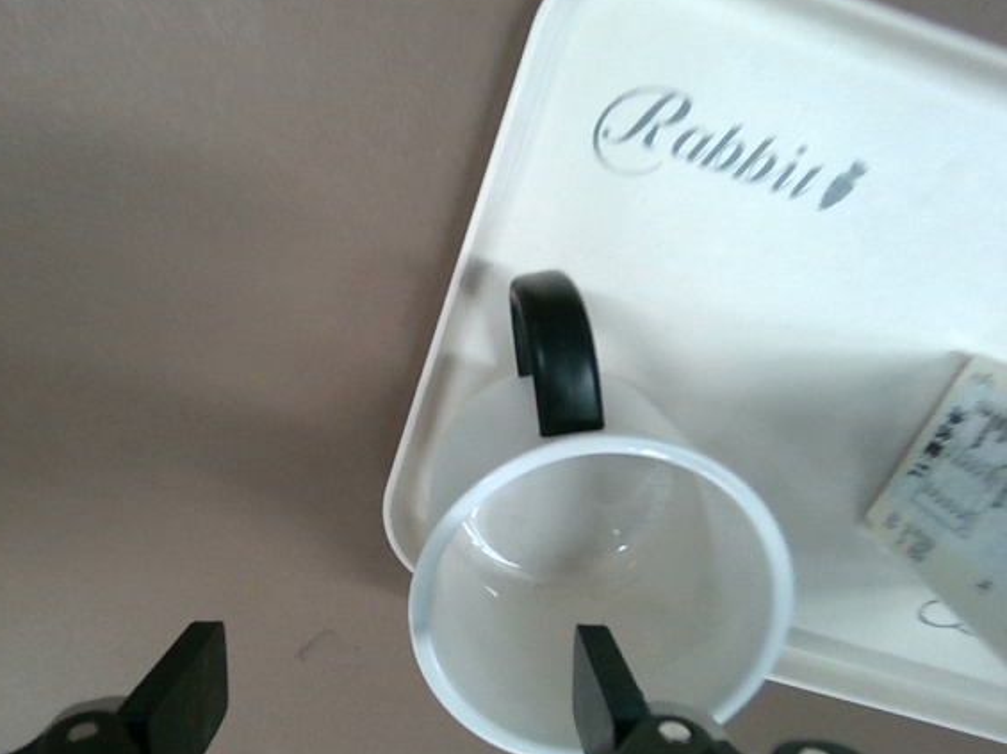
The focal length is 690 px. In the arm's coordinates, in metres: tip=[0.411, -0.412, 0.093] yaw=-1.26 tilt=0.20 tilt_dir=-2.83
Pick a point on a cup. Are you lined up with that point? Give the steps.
Cup: pixel (596, 598)
Spot straight below the gripper: (413, 512)
Error right in the picture: about 0.065 m
Error up in the picture: about -0.029 m
Picture right, in the arm's axes = (cos(yaw), sin(yaw)) = (cos(-1.26), sin(-1.26)) = (0.306, -0.952)
Picture up, in the arm's axes = (-sin(yaw), cos(yaw)) = (0.952, 0.306)
Move = error right * picture right + error up * picture up = 0.065 * (0.306, -0.952) + (-0.029) * (0.952, 0.306) = (-0.008, -0.071) m
Goal = tip + move = (0.411, -0.412) + (-0.008, -0.071) = (0.403, -0.483) m
Distance to move = sqrt((-0.008)^2 + (-0.071)^2) = 0.071 m
Lined up (within 0.02 m)? 0.071 >= 0.02, so no
